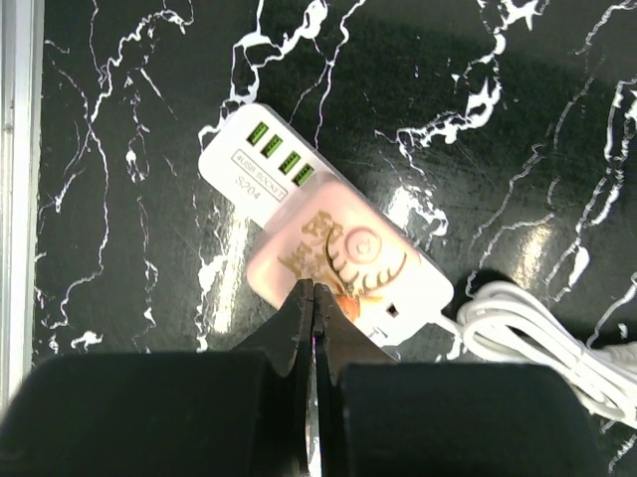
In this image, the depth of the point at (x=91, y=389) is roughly 32 mm.
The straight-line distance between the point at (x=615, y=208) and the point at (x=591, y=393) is 120 mm.
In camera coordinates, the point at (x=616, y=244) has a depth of 249 mm.
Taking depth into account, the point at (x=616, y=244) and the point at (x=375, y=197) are 162 mm apart.
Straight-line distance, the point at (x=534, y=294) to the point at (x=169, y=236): 243 mm.
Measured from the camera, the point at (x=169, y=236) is 244 mm away.
